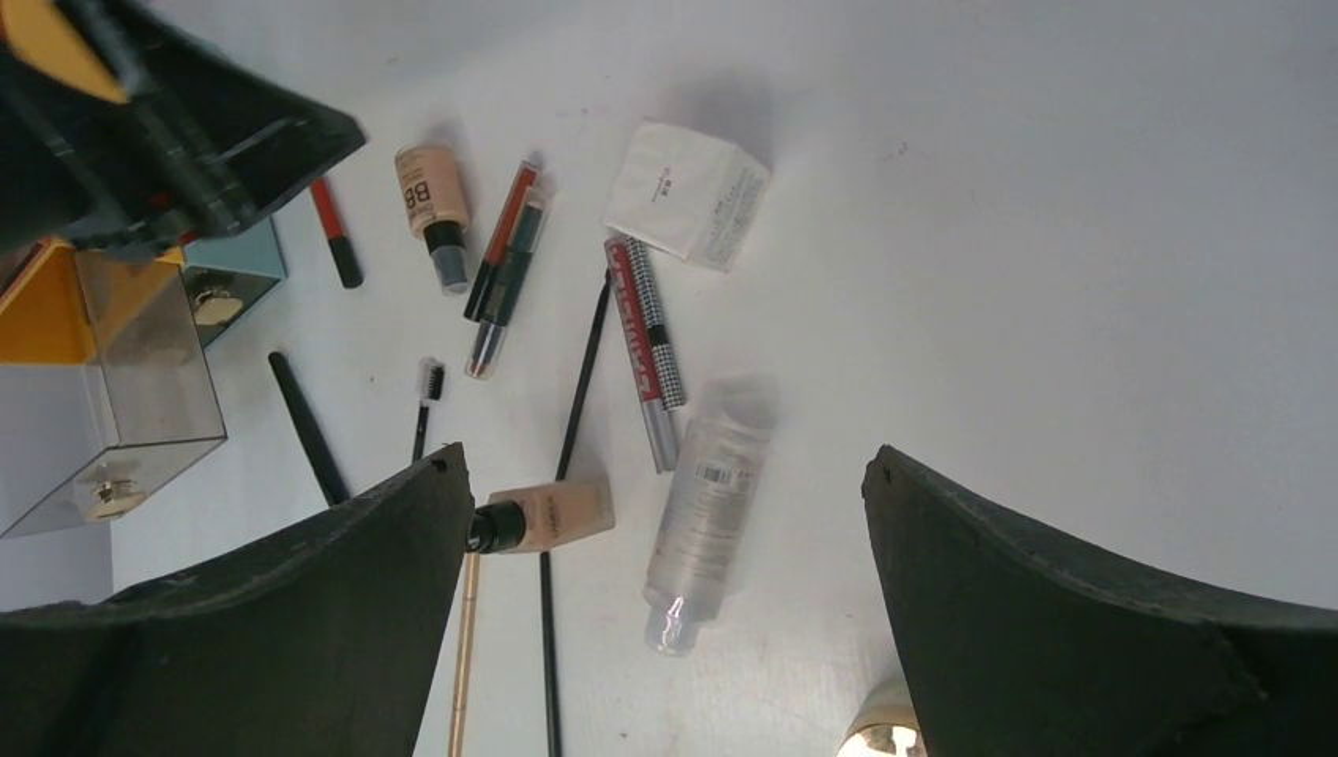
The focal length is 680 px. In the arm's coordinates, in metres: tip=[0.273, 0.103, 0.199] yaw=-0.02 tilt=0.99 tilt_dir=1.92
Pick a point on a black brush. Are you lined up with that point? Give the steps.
Black brush: pixel (429, 369)
Spot straight below the gripper: (866, 414)
Error right in the picture: about -0.284 m
Error up in the picture: about 0.022 m
Picture right, in the arm's axes = (cos(yaw), sin(yaw)) = (cos(-0.02), sin(-0.02)) = (1.000, -0.020)
Picture up, in the arm's axes = (-sin(yaw), cos(yaw)) = (0.020, 1.000)
Move = error right * picture right + error up * picture up = -0.284 * (1.000, -0.020) + 0.022 * (0.020, 1.000) = (-0.284, 0.028) m
Goal = tip + move = (0.273, 0.103) + (-0.284, 0.028) = (-0.011, 0.131) m
Distance to move = sqrt((-0.284)^2 + 0.028^2) = 0.285 m
Lined up (within 0.02 m)? 0.285 >= 0.02, so no
